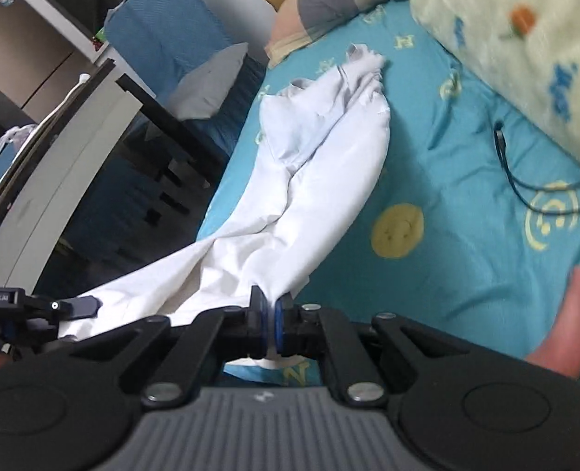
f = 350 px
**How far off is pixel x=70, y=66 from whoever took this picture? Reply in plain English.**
61.2 in from the camera.

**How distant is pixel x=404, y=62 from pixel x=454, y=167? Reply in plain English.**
Straight line: 11.0 in.

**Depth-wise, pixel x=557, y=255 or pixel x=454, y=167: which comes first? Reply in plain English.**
Pixel x=557, y=255 sits closer.

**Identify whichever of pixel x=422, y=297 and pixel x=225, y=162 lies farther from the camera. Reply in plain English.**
Farther: pixel x=225, y=162

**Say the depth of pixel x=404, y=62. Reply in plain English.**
Around 21.5 in.

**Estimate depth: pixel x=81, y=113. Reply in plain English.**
Somewhere near 30.3 in.

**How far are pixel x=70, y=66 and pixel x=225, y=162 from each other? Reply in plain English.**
I get 52.5 in.

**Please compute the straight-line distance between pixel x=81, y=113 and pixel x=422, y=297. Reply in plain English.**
Straight line: 36.1 in.

